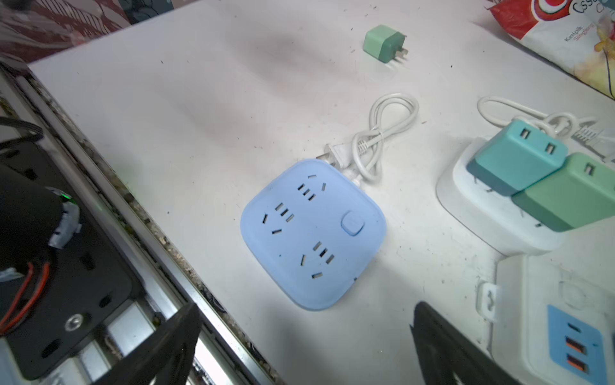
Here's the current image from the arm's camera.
Viewing this photo the right way up, on which side of the teal cube-shaped plastic plug at pixel (x=522, y=154) does the green plug at pixel (x=383, y=43) appear: left or right?
(A) right
(B) left

B

Suppose the robot is aiming for the teal cube-shaped plastic plug at pixel (x=522, y=154) but is positioned above the green plug at pixel (x=383, y=43) by mistake. To fix this, should it move right or left?
(A) right
(B) left

A

